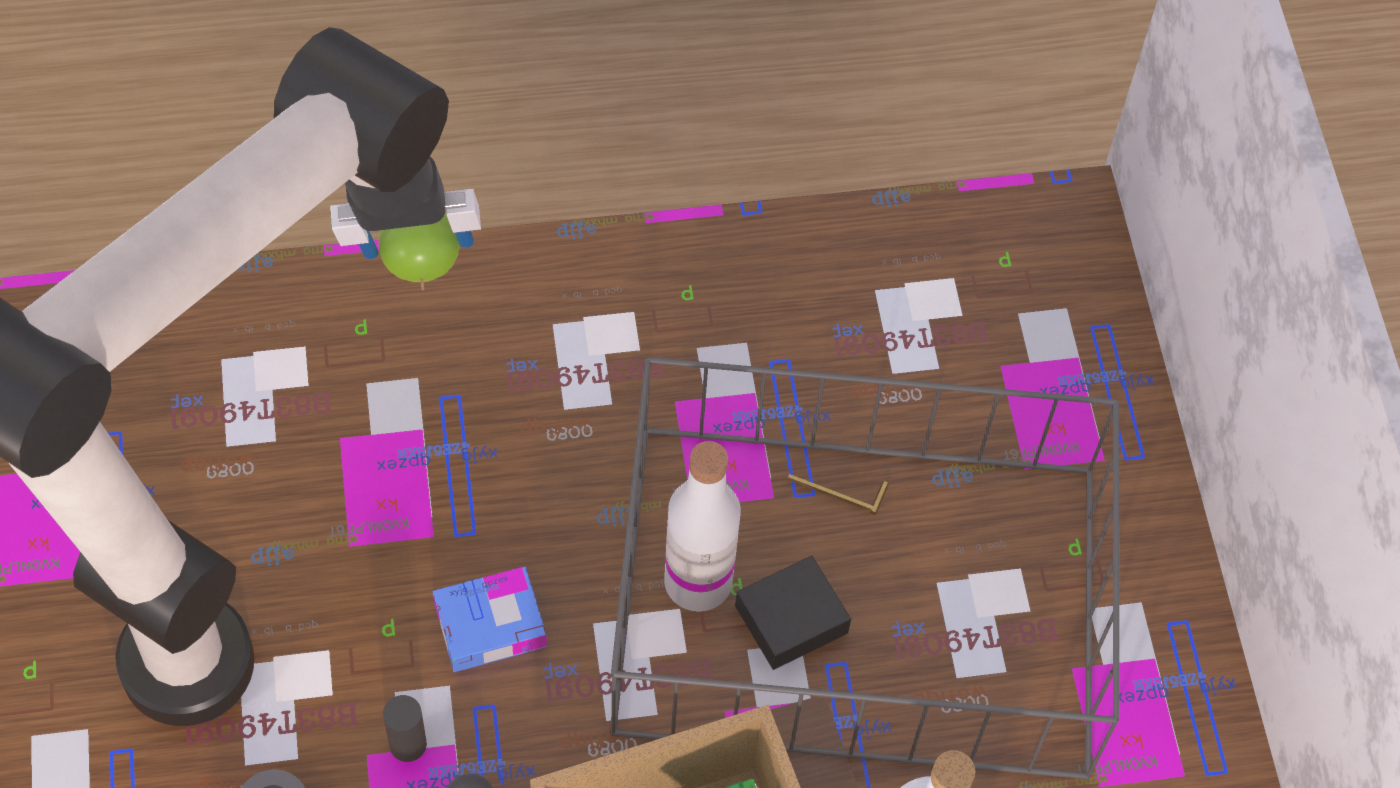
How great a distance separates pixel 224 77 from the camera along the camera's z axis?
10.927 ft

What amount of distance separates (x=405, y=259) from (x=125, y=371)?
360mm

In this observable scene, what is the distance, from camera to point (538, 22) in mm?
3396

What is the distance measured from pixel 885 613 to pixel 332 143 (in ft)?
2.30

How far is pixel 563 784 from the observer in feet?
6.33

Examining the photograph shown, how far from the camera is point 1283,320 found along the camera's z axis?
193.9 cm

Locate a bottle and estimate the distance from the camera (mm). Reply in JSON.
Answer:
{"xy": [702, 532], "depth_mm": 2002}

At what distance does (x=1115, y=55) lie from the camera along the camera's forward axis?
11.171 feet

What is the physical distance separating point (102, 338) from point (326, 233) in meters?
1.64

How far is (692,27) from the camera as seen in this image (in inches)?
133.92

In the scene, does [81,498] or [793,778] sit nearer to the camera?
[81,498]

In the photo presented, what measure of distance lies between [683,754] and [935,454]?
406 millimetres

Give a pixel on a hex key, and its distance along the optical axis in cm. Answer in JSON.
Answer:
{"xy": [843, 497], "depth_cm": 218.3}

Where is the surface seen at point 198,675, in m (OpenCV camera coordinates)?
(-0.418, 0.235, 2.036)

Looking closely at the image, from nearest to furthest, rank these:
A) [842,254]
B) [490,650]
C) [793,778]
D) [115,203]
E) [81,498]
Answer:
1. [81,498]
2. [793,778]
3. [490,650]
4. [842,254]
5. [115,203]

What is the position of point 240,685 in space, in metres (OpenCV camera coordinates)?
(-0.387, 0.245, 2.056)

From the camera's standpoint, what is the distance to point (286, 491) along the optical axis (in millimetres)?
2172

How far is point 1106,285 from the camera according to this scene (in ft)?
7.58

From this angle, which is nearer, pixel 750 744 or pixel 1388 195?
pixel 750 744
